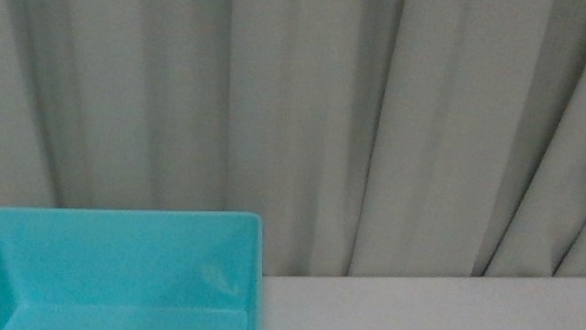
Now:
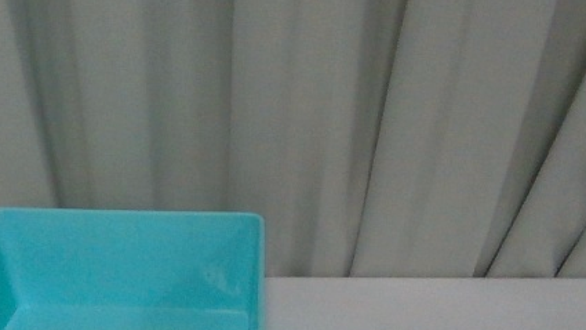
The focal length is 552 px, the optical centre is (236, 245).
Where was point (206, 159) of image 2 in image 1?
[204, 158]
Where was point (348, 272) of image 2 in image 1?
[346, 271]
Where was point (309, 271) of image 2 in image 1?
[307, 270]
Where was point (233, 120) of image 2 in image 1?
[231, 120]
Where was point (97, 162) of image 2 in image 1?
[95, 161]
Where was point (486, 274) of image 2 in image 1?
[484, 273]
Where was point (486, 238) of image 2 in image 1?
[484, 236]
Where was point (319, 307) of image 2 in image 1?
[317, 306]
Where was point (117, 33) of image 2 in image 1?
[115, 33]
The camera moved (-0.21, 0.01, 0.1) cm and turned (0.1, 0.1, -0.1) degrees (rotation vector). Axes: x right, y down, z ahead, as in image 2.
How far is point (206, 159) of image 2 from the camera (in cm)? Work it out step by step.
Same point in image 1: (204, 158)
Lens distortion: small
Without the rotation = (204, 158) rotated by (-0.1, -0.1, 0.1) degrees = (203, 159)
Disparity in x = 203 − 206 = -3 px, too small to triangulate
Depth ≈ 50.5 cm
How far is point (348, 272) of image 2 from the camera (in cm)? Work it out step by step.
Same point in image 1: (346, 271)
Lens distortion: small
Without the rotation = (346, 271) rotated by (-0.1, -0.1, 0.1) degrees = (345, 272)
Disparity in x = 345 − 348 = -3 px, too small to triangulate
Depth ≈ 57.8 cm
